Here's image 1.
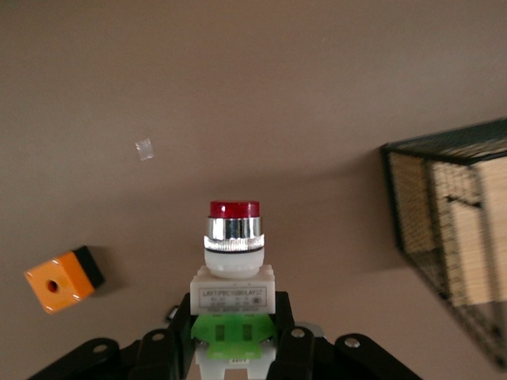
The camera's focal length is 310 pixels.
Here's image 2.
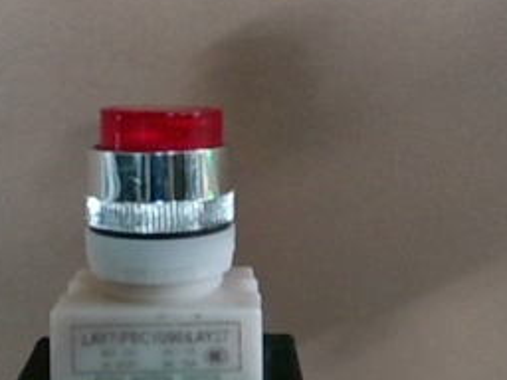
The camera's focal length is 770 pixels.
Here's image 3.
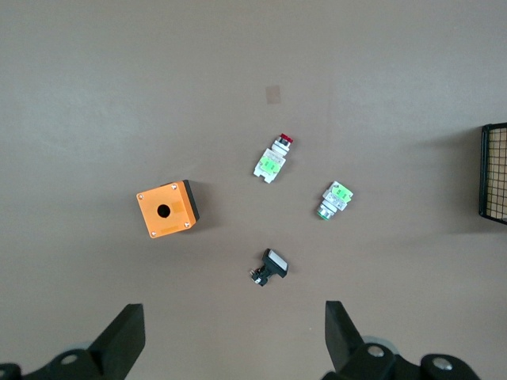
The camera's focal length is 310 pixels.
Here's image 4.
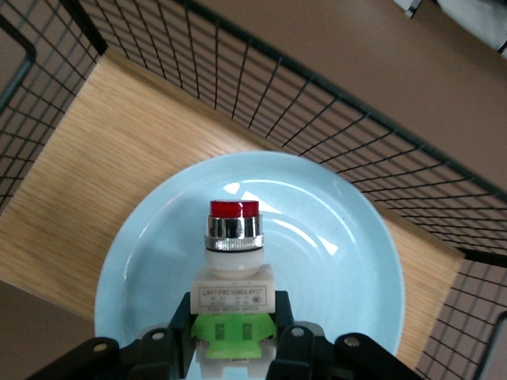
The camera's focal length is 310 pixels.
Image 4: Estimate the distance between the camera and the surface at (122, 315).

17.5 cm

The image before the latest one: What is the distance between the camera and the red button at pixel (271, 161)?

50.6 cm

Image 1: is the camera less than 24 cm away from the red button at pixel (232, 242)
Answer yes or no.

yes

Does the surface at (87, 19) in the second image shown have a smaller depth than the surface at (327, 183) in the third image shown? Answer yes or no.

yes

